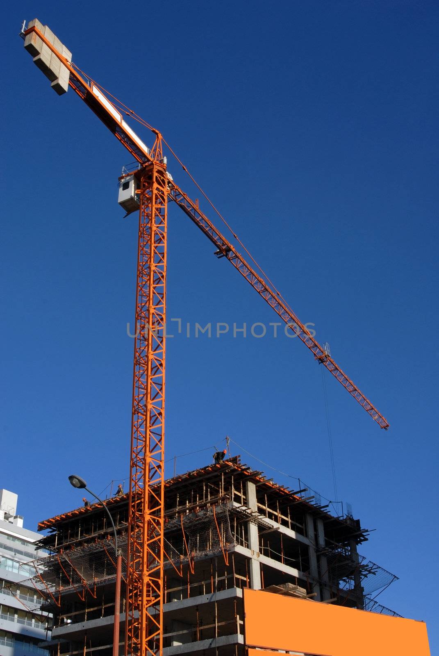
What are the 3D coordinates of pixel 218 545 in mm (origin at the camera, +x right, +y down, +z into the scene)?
(-79, 14081, 48562)

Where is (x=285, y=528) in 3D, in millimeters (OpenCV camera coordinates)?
(4764, 14366, 53906)

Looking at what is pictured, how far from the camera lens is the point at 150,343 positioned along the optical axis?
49.9m

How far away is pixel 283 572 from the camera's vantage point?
52594 millimetres

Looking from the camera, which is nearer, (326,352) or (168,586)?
(168,586)

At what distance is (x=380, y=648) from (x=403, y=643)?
7.94ft

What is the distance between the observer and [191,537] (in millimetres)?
51375

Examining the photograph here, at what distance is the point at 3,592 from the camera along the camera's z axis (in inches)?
2751

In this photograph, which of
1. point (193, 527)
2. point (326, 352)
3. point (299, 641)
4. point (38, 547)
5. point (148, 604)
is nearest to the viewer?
point (299, 641)

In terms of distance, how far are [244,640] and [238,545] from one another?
13507mm

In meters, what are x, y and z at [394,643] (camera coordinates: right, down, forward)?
(9.16, 16.49, 39.22)

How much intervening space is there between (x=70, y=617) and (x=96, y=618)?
2440 millimetres

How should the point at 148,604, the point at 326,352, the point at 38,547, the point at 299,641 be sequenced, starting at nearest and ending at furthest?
the point at 299,641, the point at 148,604, the point at 38,547, the point at 326,352

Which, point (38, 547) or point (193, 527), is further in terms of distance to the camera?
point (38, 547)

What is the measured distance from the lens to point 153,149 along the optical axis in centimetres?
5625

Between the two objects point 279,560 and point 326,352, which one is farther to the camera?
point 326,352

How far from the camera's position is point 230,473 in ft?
171

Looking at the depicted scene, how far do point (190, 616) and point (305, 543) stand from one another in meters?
10.6

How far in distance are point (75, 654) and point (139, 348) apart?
24761mm

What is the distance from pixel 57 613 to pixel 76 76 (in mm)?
41420

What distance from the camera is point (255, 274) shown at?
2744 inches

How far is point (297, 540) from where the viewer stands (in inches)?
2175

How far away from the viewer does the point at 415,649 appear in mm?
40812
